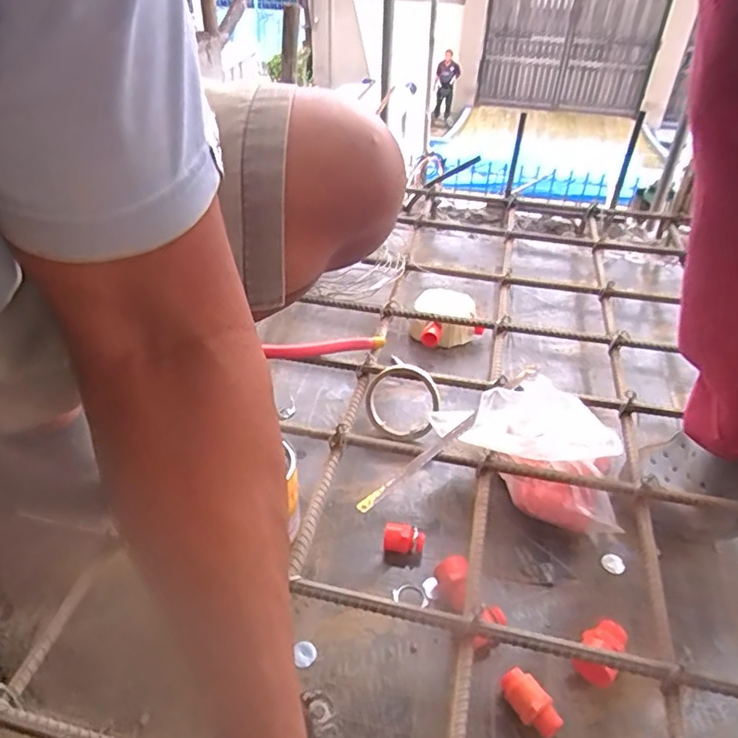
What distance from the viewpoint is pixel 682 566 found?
618mm

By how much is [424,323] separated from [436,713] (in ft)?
1.659

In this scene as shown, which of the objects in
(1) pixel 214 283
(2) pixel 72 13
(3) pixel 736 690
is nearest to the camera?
(2) pixel 72 13

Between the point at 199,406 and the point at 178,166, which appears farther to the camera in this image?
the point at 199,406

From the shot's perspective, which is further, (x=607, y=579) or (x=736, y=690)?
(x=607, y=579)

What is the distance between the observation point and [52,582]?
543 mm

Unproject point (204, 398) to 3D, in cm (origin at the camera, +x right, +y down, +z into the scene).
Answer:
(-7.5, 1.3, 26.4)

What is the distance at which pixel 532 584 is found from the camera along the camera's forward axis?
575mm

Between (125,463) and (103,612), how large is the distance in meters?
0.345

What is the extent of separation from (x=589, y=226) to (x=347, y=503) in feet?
2.598

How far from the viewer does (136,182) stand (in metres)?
0.213

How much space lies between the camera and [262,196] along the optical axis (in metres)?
0.377

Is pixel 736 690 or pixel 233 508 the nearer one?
pixel 233 508

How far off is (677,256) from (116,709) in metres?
1.041

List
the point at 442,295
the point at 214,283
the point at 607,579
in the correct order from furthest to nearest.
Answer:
the point at 442,295
the point at 607,579
the point at 214,283

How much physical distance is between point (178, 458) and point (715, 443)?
1.482 feet

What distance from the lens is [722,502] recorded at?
0.564 m

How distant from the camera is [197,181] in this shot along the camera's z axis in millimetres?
235

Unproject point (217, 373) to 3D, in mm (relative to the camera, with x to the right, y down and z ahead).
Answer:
(-69, 2, 263)

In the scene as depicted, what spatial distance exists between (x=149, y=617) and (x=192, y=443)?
1.173 feet

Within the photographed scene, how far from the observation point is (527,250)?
1.163 m

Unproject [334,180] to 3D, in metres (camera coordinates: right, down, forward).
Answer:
(-0.023, -0.126, 0.387)

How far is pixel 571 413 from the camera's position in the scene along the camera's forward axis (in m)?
0.565
